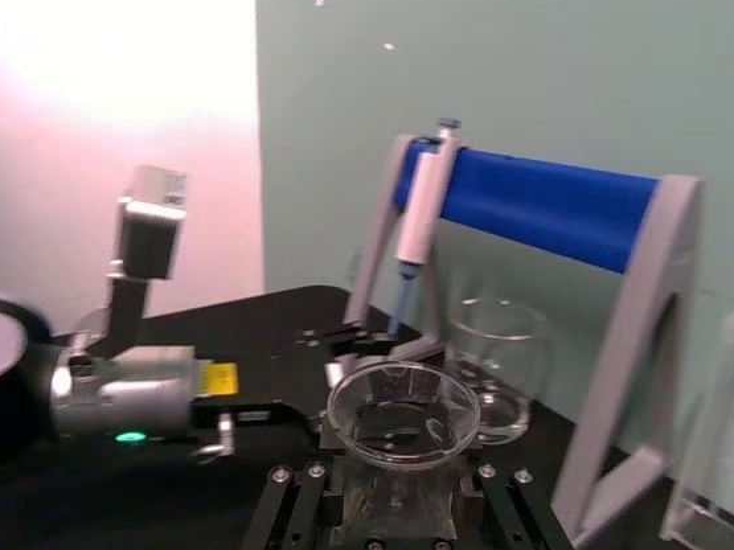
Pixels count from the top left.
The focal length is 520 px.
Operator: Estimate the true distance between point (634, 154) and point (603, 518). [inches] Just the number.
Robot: 11.8
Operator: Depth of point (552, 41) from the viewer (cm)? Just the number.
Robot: 48.4
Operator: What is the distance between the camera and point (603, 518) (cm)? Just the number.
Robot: 39.7
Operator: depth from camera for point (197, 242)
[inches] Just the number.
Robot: 40.0
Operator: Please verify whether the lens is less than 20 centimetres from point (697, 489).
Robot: Nope.
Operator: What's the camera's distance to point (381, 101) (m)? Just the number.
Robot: 0.702
